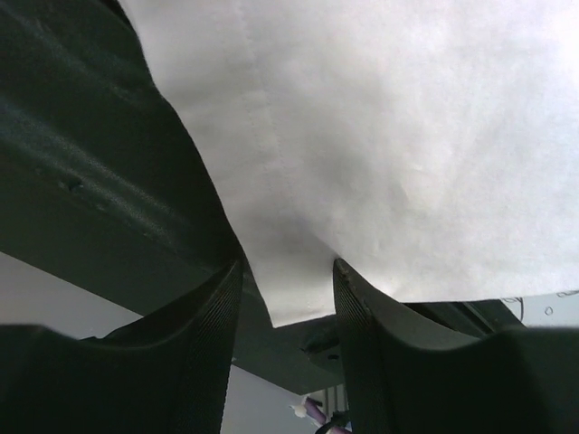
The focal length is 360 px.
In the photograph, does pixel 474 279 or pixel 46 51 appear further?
pixel 474 279

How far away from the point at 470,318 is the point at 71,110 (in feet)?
0.597

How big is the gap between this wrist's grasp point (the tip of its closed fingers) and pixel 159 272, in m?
0.055

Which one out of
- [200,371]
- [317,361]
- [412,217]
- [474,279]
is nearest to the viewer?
[200,371]

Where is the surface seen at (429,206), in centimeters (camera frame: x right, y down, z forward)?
(4.8, -0.5, 12.1)

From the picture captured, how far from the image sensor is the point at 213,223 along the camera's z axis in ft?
0.431

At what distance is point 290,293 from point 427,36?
11.0 centimetres

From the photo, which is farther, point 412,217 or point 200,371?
point 412,217

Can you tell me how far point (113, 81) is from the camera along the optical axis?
3.74 inches

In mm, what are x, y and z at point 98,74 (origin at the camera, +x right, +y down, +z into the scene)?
(-51, -39, 94)

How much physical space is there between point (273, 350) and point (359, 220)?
10.7 cm

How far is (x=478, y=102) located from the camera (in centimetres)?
9.5

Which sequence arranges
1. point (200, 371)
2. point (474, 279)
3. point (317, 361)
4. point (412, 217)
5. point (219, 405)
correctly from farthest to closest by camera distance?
point (317, 361) > point (474, 279) > point (412, 217) > point (219, 405) > point (200, 371)

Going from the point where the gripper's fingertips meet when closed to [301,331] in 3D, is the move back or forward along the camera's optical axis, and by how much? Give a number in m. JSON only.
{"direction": "forward", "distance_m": 0.033}

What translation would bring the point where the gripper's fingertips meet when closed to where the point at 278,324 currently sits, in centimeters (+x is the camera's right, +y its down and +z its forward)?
(-0.4, 3.0, 2.1)

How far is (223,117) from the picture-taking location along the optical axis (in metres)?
0.100

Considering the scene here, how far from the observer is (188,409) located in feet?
0.239

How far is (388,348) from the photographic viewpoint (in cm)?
6.4

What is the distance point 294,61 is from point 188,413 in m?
0.085

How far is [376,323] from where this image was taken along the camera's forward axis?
3.13 inches

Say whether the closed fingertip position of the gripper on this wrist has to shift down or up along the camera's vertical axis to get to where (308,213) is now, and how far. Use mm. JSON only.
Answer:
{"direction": "up", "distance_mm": 22}

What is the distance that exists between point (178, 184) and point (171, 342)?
6.6 cm

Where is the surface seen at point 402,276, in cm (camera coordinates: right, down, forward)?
(4.7, 2.3, 14.8)

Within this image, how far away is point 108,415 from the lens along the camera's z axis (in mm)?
48

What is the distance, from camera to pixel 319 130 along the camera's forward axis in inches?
4.05

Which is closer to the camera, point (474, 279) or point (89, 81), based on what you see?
point (89, 81)

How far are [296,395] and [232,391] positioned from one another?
43mm
